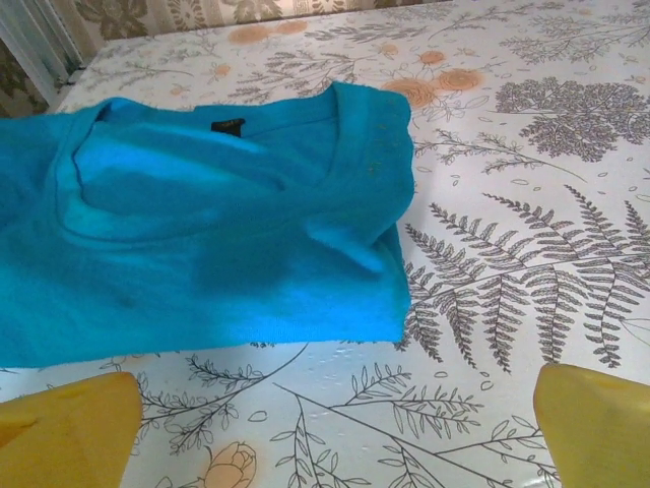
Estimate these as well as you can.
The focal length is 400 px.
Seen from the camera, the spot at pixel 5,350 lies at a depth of 6 inches.
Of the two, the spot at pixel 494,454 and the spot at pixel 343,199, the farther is the spot at pixel 343,199.
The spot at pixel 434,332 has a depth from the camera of 6 inches.
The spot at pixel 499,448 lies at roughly 5 inches from the camera.
